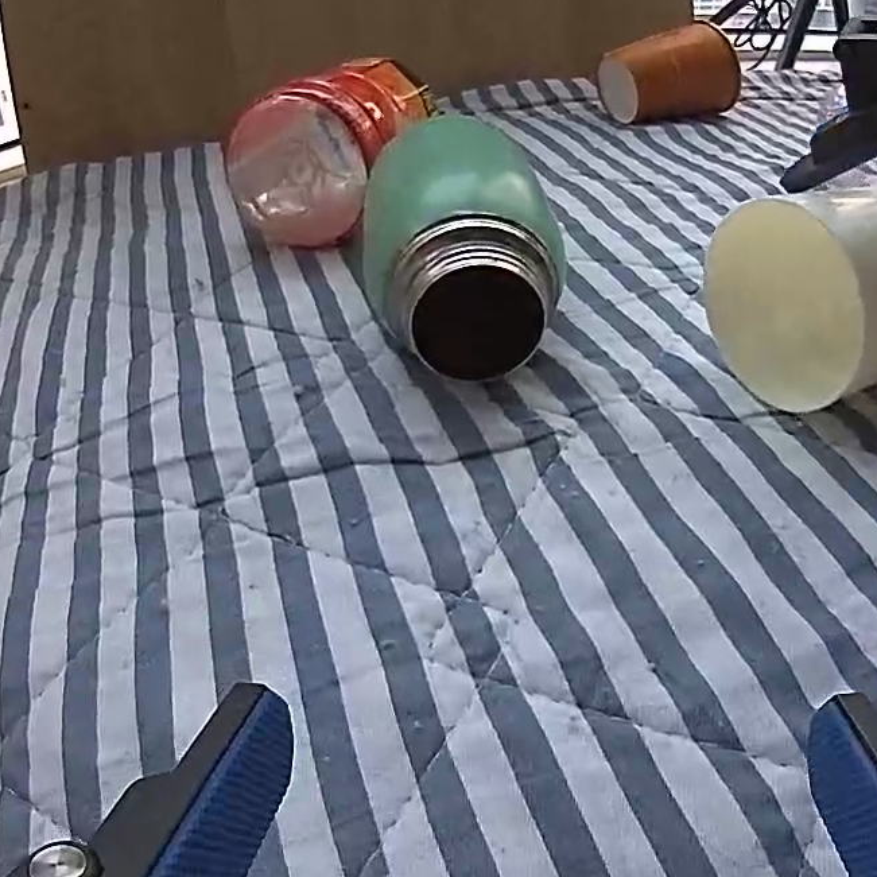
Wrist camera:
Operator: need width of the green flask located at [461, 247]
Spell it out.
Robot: Seven centimetres
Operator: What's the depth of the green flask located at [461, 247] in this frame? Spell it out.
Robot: Twenty-seven centimetres
